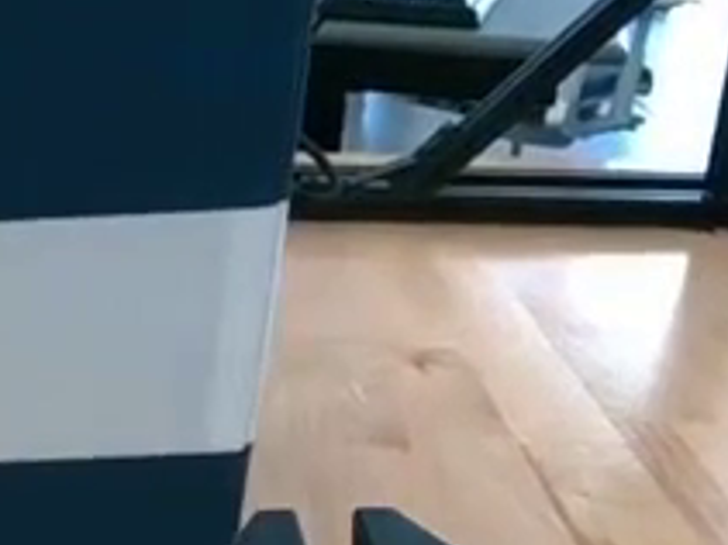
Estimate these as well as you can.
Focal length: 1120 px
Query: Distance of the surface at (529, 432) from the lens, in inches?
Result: 19.6 in
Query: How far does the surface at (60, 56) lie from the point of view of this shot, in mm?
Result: 201 mm
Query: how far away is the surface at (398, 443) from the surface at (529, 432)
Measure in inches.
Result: 2.4 in
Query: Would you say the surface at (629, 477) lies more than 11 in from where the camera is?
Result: yes
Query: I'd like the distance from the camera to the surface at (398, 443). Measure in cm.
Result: 47.9 cm
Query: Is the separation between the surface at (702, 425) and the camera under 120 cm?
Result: yes
